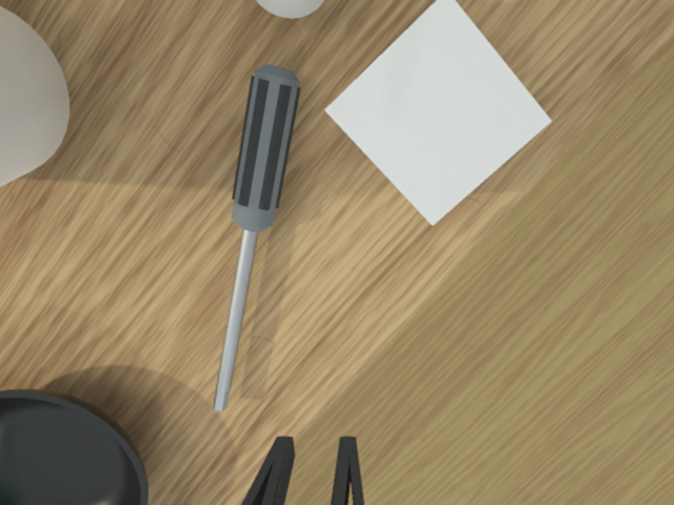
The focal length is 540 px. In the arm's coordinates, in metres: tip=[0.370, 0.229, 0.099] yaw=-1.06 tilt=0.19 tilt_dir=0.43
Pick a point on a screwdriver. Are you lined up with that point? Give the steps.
Screwdriver: pixel (256, 193)
Going straight down, the gripper lands at: (351, 287)
Offset right in the picture ≈ -0.032 m
Offset up in the picture ≈ 0.042 m
Picture right, in the arm's axes = (cos(yaw), sin(yaw)) = (cos(-1.06), sin(-1.06)) = (0.489, -0.872)
Picture up, in the arm's axes = (-sin(yaw), cos(yaw)) = (0.872, 0.489)
Move = offset right × picture right + offset up × picture up = -0.032 × (0.489, -0.872) + 0.042 × (0.872, 0.489) = (0.021, 0.048) m
Goal = tip + move = (0.370, 0.229) + (0.021, 0.048) = (0.391, 0.277) m
Length of the move = √(0.021² + 0.048²) = 0.052 m
Lined up (within 0.02 m)? 0.052 ≥ 0.02, so no
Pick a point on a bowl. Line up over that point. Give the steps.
Bowl: pixel (48, 452)
Going straight down, the gripper lands at: (351, 287)
Offset right in the picture ≈ -0.134 m
Offset up in the picture ≈ -0.078 m
Picture right, in the arm's axes = (cos(yaw), sin(yaw)) = (cos(-1.06), sin(-1.06)) = (0.489, -0.872)
Picture up, in the arm's axes = (-sin(yaw), cos(yaw)) = (0.872, 0.489)
Move = offset right × picture right + offset up × picture up = -0.134 × (0.489, -0.872) + (-0.078) × (0.872, 0.489) = (-0.134, 0.079) m
Goal = tip + move = (0.370, 0.229) + (-0.134, 0.079) = (0.236, 0.308) m
Length of the move = √((-0.134)² + 0.079²) = 0.156 m
Lined up to begin with (within 0.02 m)? 0.156 ≥ 0.02, so no
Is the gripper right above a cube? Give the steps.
Cube: pixel (438, 110)
Going straight down, the gripper lands at: (351, 287)
Offset right in the picture ≈ 0.031 m
Offset up in the picture ≈ 0.073 m
Picture right, in the arm's axes = (cos(yaw), sin(yaw)) = (cos(-1.06), sin(-1.06)) = (0.489, -0.872)
Picture up, in the arm's axes = (-sin(yaw), cos(yaw)) = (0.872, 0.489)
Move = offset right × picture right + offset up × picture up = 0.031 × (0.489, -0.872) + 0.073 × (0.872, 0.489) = (0.079, 0.009) m
Goal = tip + move = (0.370, 0.229) + (0.079, 0.009) = (0.449, 0.238) m
Length of the move = √(0.079² + 0.009²) = 0.080 m
Lined up (within 0.02 m)? 0.080 ≥ 0.02, so no
